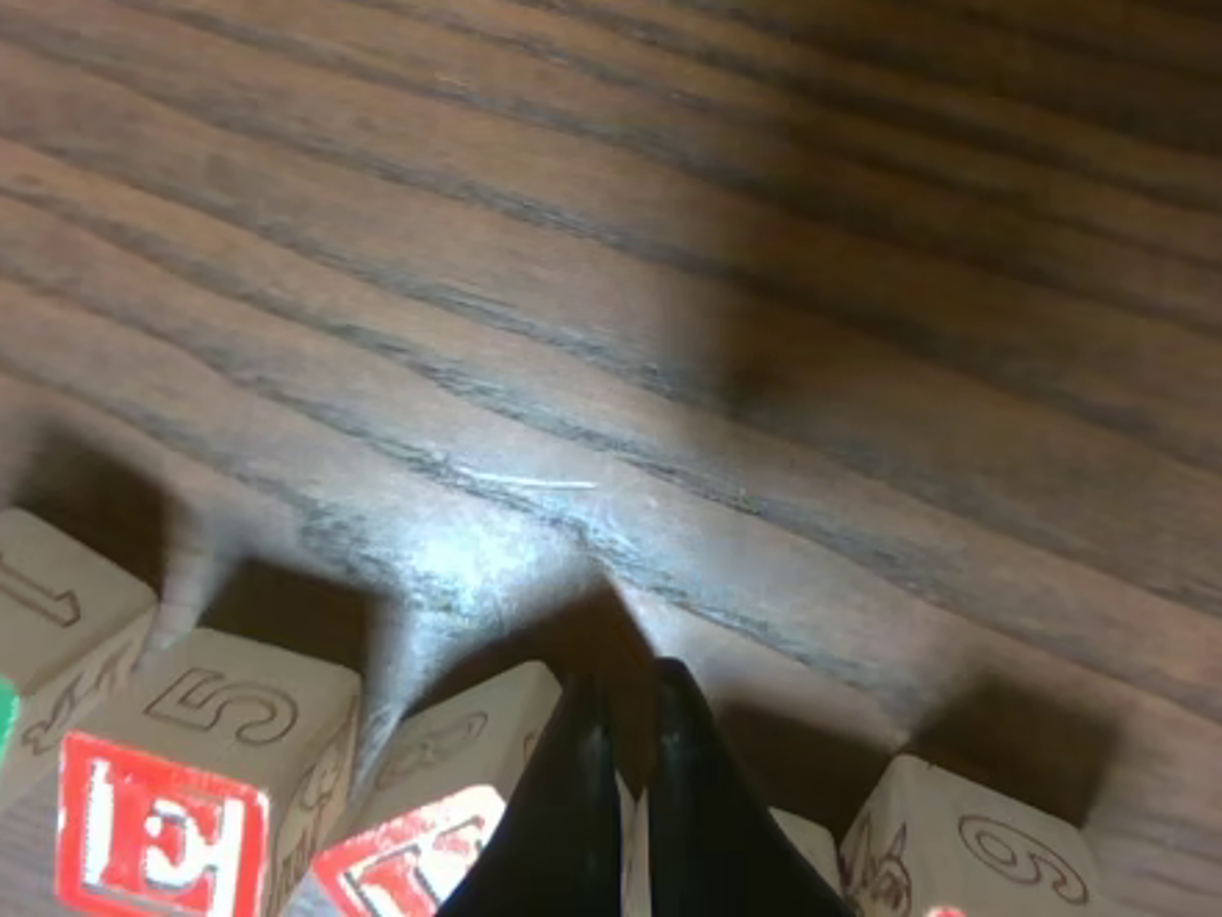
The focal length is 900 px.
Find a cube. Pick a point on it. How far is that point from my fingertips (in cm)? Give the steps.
Where the fingertips would meet: pixel (601, 743), depth ≈ 9.5 cm
Cube: pixel (954, 851), depth ≈ 11.5 cm
Forward = object depth − fingertip depth = 11.5 − 9.5 = 2.0 cm
Right of the fingertips ≈ 4.5 cm
Down from the fingertips ≈ 2.2 cm
Total distance = √(forward² + right² + down²) = √(2.0² + 4.5² + 2.2²) = 5.4 cm
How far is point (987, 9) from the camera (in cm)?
10.8
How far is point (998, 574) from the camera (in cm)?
12.4
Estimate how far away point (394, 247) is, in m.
0.126
